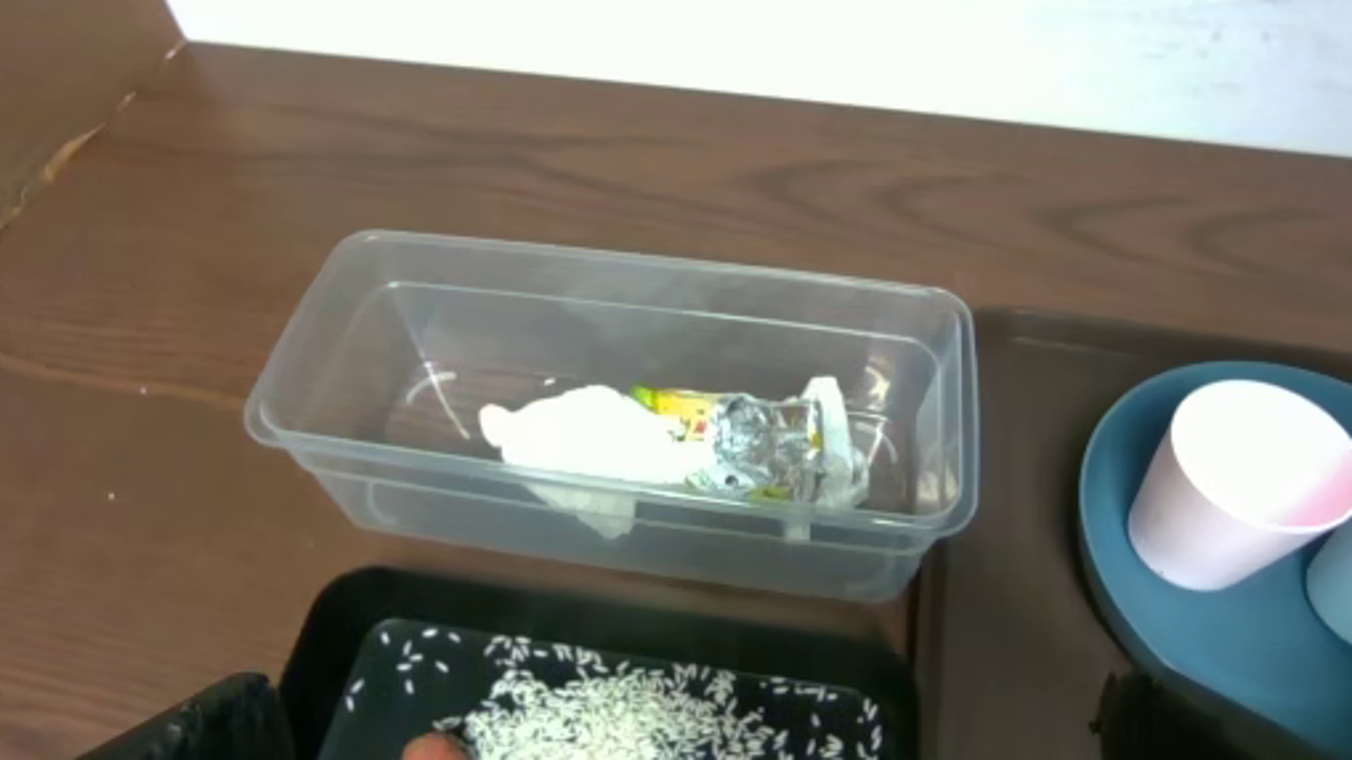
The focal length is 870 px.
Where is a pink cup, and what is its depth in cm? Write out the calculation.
Position in the image: (1257, 474)
Edges: (1190, 397), (1279, 557)
Size in the image = sqrt((1279 - 1190)**2 + (557 - 397)**2) = 183 px
True size ~ 7.5 cm
Distance from the camera = focal length * true size / size in the image = 870 * 7.5 / 183 = 35.7 cm
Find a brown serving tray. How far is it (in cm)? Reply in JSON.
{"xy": [1015, 652], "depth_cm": 40.3}
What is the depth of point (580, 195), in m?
0.601
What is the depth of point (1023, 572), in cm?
42.6
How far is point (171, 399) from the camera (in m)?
0.506
